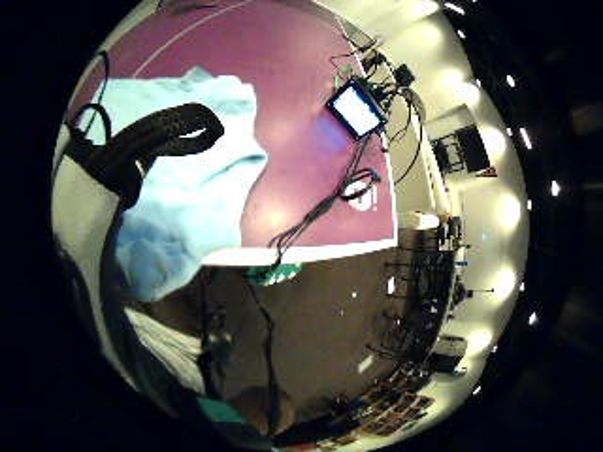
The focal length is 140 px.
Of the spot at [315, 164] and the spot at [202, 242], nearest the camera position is the spot at [202, 242].
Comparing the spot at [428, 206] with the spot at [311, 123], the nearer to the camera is the spot at [311, 123].
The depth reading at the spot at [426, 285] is 146.5 cm.
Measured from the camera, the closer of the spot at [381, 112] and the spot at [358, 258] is the spot at [381, 112].
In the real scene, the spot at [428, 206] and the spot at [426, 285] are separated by 159.0 cm, point to point.
